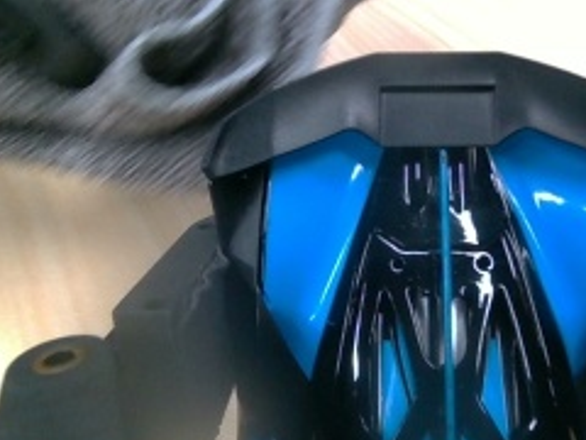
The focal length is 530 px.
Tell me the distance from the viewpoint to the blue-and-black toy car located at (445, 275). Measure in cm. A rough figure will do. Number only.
7

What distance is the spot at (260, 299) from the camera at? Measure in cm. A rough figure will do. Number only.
8

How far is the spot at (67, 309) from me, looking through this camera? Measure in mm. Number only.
223

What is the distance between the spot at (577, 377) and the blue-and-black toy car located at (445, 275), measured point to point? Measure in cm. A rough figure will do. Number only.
2

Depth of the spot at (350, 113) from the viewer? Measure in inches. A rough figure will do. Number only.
3

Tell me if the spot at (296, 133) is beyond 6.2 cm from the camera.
Yes.

